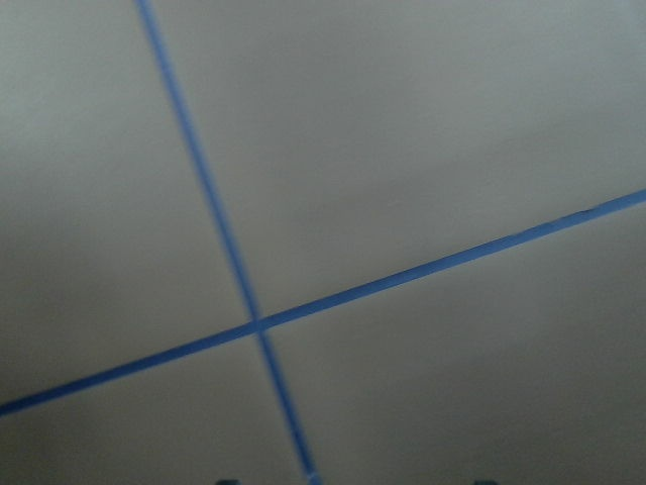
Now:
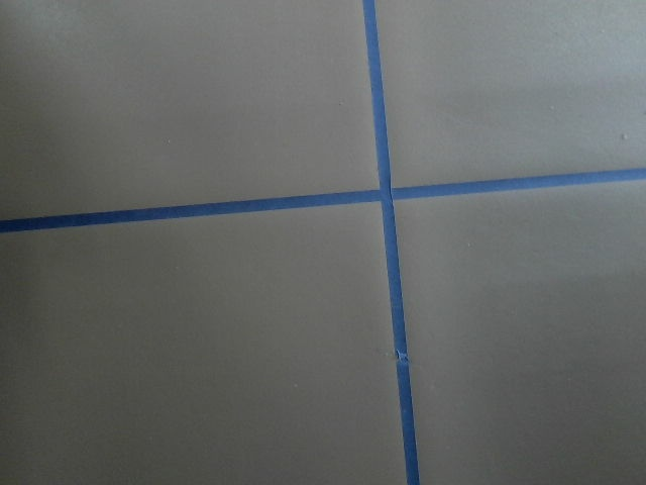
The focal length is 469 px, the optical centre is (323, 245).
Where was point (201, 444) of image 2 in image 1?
out of view
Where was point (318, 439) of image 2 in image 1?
out of view
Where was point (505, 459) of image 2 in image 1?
out of view
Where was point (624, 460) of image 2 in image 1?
out of view
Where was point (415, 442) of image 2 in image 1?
out of view
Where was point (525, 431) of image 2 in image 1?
out of view
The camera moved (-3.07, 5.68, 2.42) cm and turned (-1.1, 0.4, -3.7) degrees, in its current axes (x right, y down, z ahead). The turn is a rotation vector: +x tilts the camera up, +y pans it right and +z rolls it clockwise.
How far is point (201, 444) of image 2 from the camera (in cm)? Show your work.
Match in image 1: out of view, so can't triangulate
Depth by eye ≈ 37.6 cm
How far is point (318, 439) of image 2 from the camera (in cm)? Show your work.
Match in image 1: out of view, so can't triangulate
Depth by eye ≈ 37.9 cm
